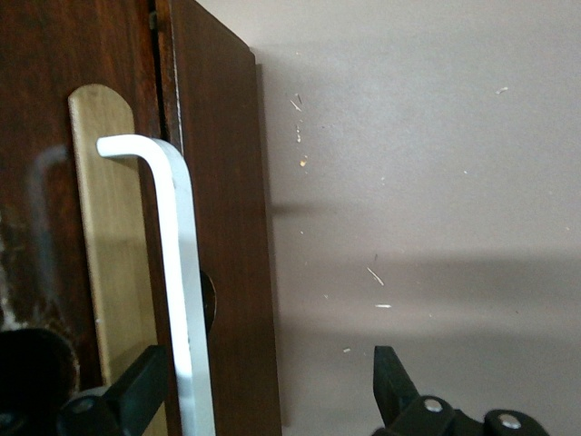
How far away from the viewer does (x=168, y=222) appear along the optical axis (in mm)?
129

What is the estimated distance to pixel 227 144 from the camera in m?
0.218

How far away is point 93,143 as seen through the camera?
13.1 centimetres

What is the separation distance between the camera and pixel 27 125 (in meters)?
0.110

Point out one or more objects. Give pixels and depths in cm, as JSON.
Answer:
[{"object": "white handle", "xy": [182, 300], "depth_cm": 13.0}]

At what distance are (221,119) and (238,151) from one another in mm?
25

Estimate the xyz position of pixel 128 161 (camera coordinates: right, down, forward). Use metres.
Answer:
(-0.068, -0.025, 0.144)

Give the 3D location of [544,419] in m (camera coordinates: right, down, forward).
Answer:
(0.170, 0.134, 0.237)

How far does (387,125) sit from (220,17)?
6.23 inches

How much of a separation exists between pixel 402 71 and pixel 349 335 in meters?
0.197

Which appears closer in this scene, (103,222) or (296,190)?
(103,222)

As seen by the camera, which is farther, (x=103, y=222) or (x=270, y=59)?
(x=270, y=59)

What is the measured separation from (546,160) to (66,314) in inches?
10.54

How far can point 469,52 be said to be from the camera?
0.742ft

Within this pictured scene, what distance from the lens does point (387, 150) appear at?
0.249m

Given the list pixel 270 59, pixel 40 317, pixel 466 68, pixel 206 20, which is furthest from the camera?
pixel 270 59

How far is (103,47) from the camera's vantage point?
0.139 m

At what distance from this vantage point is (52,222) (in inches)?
4.60
